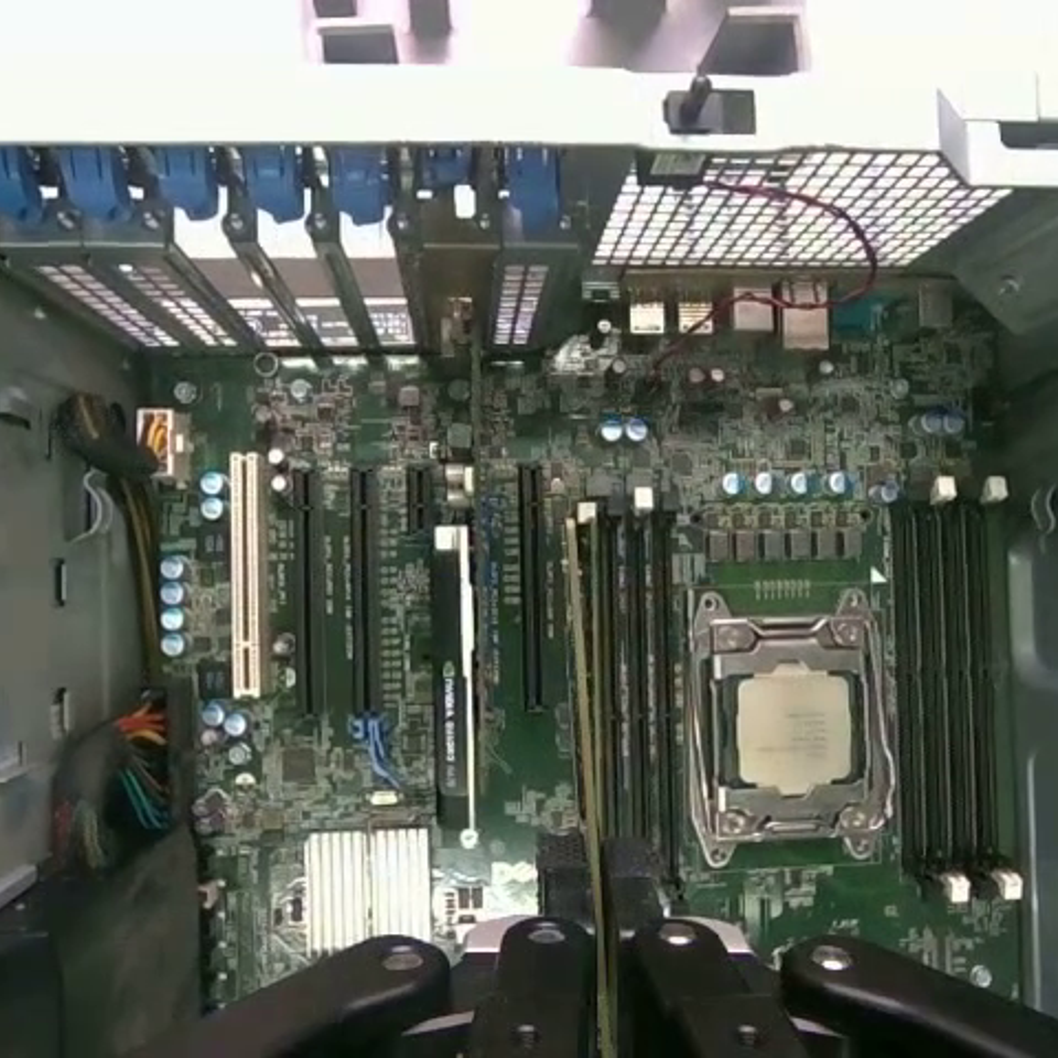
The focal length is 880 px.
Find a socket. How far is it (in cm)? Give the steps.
Position in the image: (790, 739)
Edge pixels: (783, 618), (794, 839)
Apparent size = sqrt((794 - 783)^2 + (839 - 618)^2) = 221 px
Real size ≈ 8.2 cm
Distance from the camera = focal length * real size / apparent size = 880 * 8.2 / 221 = 32.7 cm
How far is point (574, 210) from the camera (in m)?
0.220
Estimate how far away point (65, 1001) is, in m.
0.202
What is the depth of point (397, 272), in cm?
24.1
